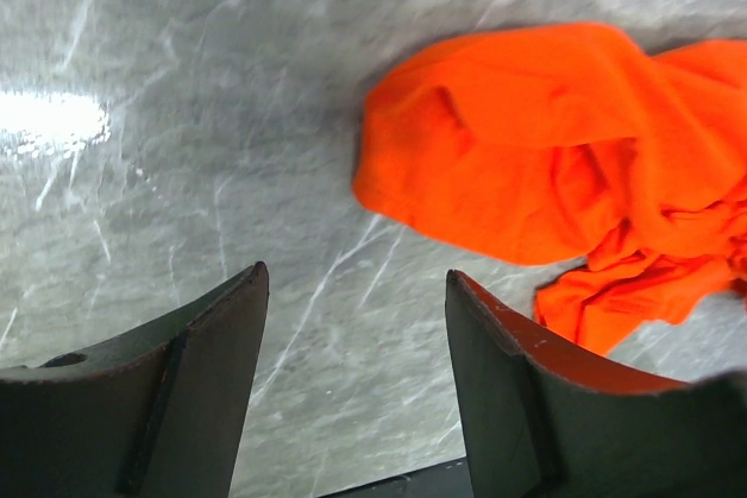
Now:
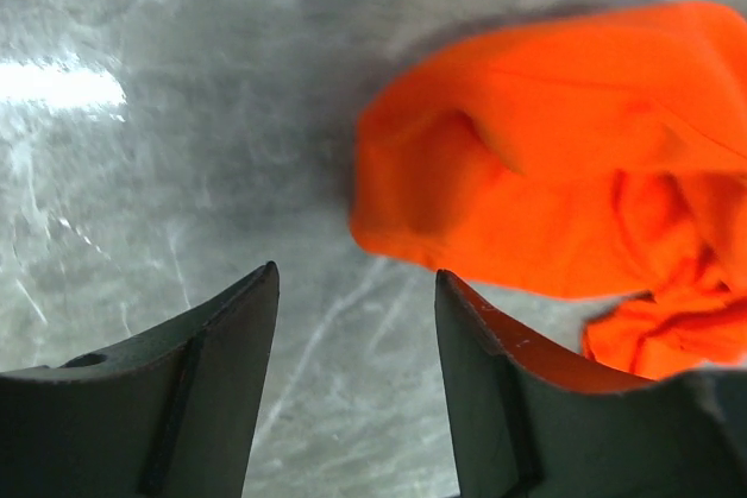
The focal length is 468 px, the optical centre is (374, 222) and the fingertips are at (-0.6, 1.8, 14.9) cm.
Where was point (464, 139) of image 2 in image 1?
[440, 114]
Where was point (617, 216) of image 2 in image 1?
[555, 188]
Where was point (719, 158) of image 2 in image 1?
[621, 134]
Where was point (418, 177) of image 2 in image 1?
[406, 143]
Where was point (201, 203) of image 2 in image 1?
[242, 162]
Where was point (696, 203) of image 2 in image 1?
[610, 177]
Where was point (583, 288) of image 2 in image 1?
[532, 255]
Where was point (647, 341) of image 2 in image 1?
[587, 307]
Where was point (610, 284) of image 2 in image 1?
[553, 251]
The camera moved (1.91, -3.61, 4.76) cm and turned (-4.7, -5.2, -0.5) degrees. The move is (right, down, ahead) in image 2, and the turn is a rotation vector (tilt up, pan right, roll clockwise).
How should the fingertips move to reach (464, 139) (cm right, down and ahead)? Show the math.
Match in image 1: (440, 114)
Lens distortion: small
Without the rotation = (440, 114) rotated by (4.7, 5.2, 0.5) degrees = (487, 71)
Parallax in y = 71 - 139 = -68 px
Pixels from centre = 71 - 222 = -151 px
Depth = (focal length × move down - pixels from centre × move ahead) / parallax = (468 × (-3.61) - (-151) × 4.76) / (-68) = (-1689.48 - (-718.76)) / (-68) = -970.72 / (-68) = 14.3 cm
Right of the camera = (x - centre x) × depth / focal length = (464 - 374) × 14.3 / 468 = 2.8 cm
Down from the camera = (y - centre y) × depth / focal length = (139 - 222) × 14.3 / 468 = -2.5 cm
Offset = (right, down, depth) - fingertips = (2.8, -2.5, 14.3) - (-0.6, 1.8, 14.9) = (3.4, -4.3, -0.6) cm
Between the fingers? no
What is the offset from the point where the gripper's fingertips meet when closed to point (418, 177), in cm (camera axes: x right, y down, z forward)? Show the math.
Match in image 1: (406, 143)
Lens distortion: small
Without the rotation = (406, 143) rotated by (4.7, 5.2, 0.5) degrees = (451, 102)
Parallax in y = 102 - 177 = -75 px
Pixels from centre = 102 - 222 = -120 px
Depth = (focal length × move down - pixels from centre × move ahead) / parallax = (468 × (-3.61) - (-120) × 4.76) / (-75) = (-1689.48 - (-571.2)) / (-75) = -1118.28 / (-75) = 14.9 cm
Right of the camera = (x - centre x) × depth / focal length = (418 - 374) × 14.9 / 468 = 1.4 cm
Down from the camera = (y - centre y) × depth / focal length = (177 - 222) × 14.9 / 468 = -1.4 cm
Offset = (right, down, depth) - fingertips = (1.4, -1.4, 14.9) - (-0.6, 1.8, 14.9) = (2.0, -3.2, 0.0) cm
Between the fingers? no
